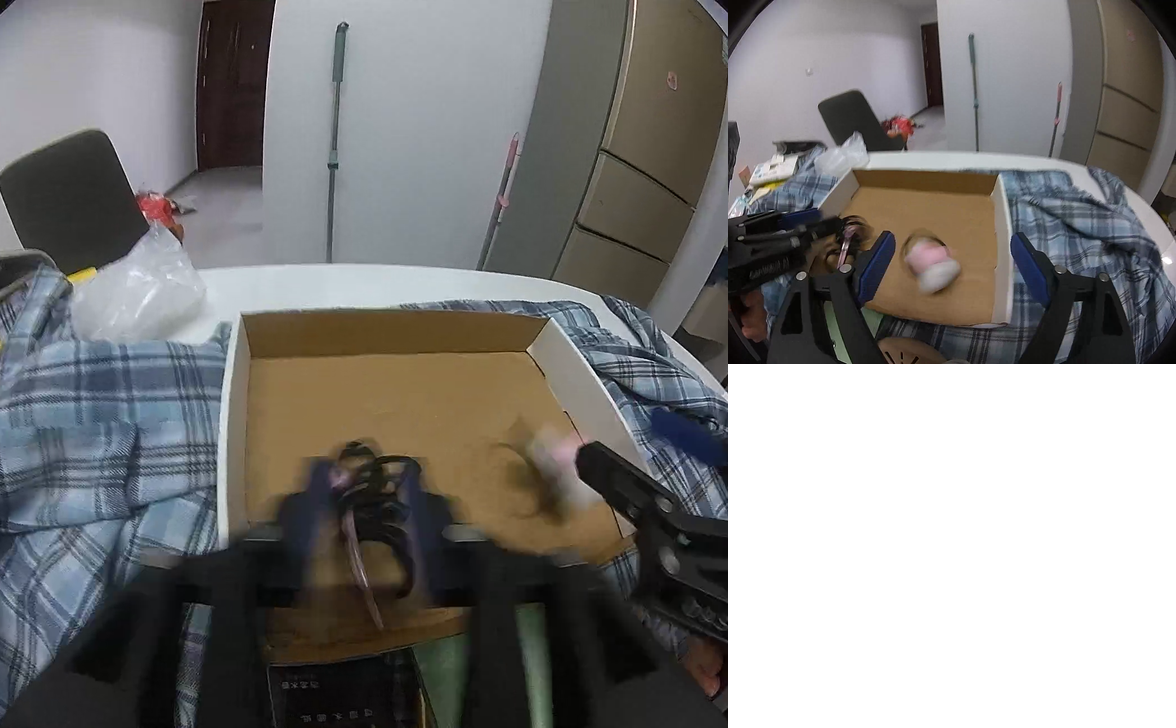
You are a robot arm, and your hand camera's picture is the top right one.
measured depth of the cardboard box at (923, 207): 23.6 cm.
range to the white bench at (1036, 162): 33.3 cm.
viewer distance to the pink-and-white plush bunny at (932, 266): 14.6 cm.
distance from camera to the spot at pixel (1068, 142): 98.2 cm.
the spot at pixel (914, 41) range from camera: 255.7 cm.
